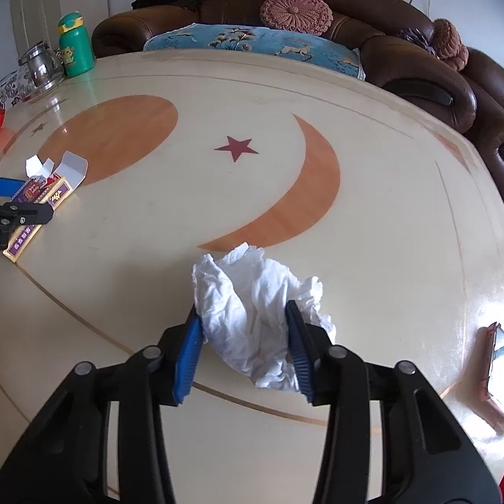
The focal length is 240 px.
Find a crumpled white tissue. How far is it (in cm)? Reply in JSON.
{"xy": [258, 314], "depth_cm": 9.9}
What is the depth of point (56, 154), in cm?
20.7
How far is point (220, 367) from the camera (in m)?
0.120
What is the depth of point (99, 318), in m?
0.127
